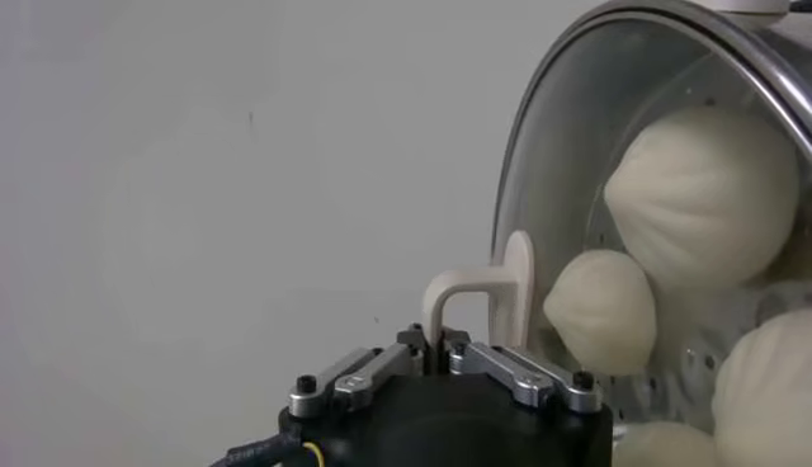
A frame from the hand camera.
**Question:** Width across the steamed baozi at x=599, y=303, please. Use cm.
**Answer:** Maybe 5.9 centimeters.

